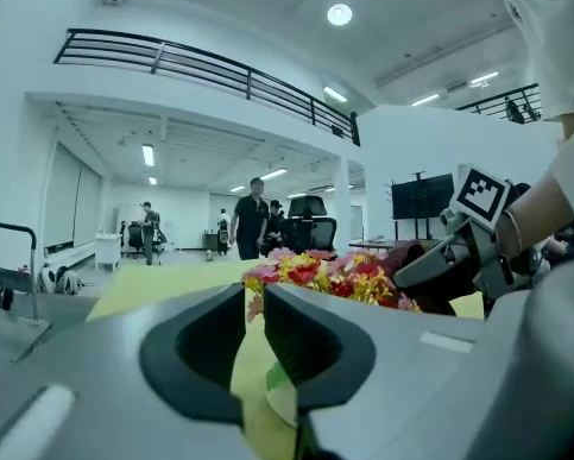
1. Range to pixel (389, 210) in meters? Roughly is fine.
about 3.7 m
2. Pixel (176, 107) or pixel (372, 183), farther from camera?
pixel (372, 183)
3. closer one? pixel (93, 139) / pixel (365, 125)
pixel (93, 139)
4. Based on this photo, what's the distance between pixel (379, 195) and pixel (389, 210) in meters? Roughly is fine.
about 0.4 m
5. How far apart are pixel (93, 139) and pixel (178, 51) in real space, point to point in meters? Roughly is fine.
about 2.7 m
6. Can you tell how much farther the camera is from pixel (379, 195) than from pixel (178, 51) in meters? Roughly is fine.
about 2.3 m
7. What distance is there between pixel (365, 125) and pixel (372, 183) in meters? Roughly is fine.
about 1.5 m
